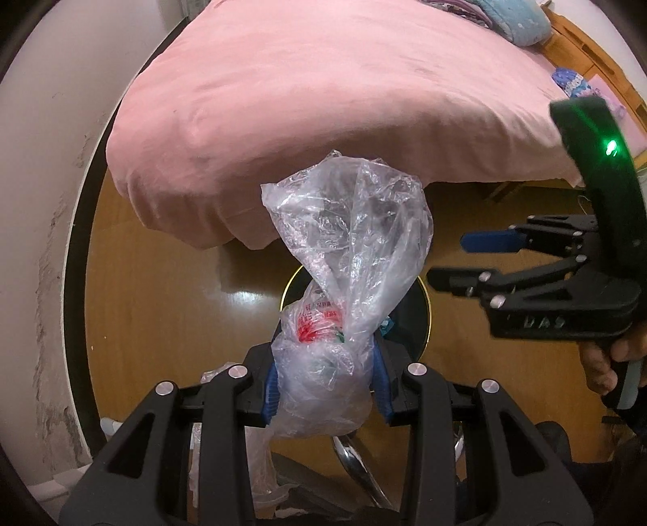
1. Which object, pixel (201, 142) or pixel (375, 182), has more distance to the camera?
Pixel (201, 142) is the farther one.
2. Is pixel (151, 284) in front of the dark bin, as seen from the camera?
no
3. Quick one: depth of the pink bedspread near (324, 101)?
25.7 centimeters, roughly.
